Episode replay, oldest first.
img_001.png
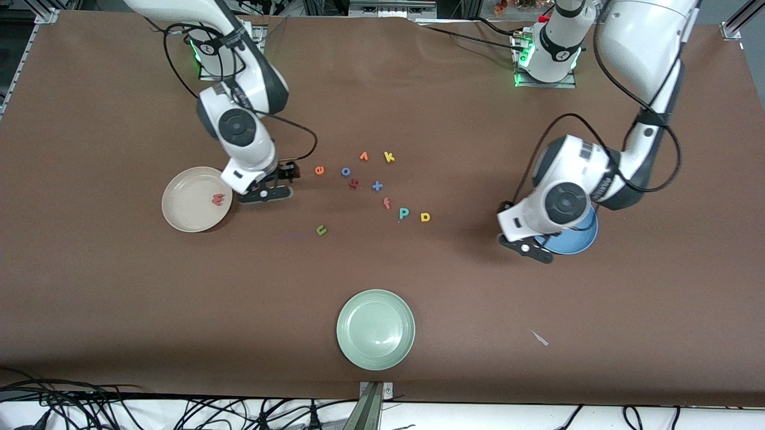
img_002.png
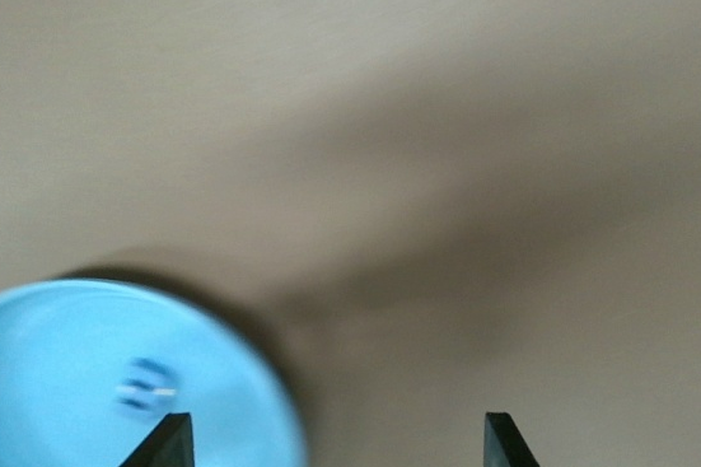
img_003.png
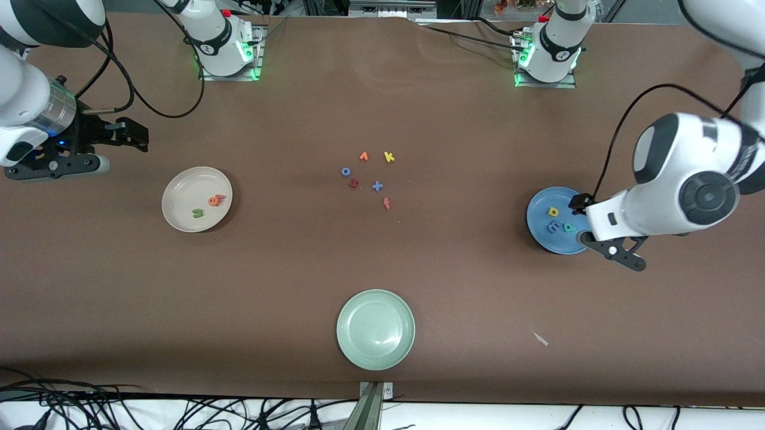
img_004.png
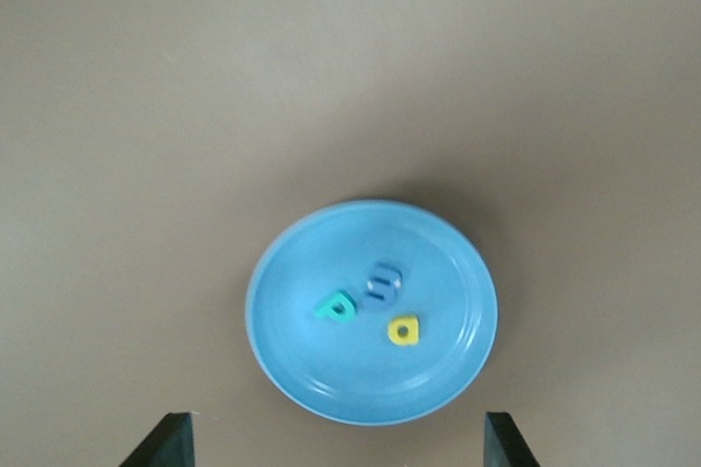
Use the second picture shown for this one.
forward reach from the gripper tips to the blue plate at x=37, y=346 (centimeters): 10.3
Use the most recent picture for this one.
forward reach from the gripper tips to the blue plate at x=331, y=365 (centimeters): 25.0
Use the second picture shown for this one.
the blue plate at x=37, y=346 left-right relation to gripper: left
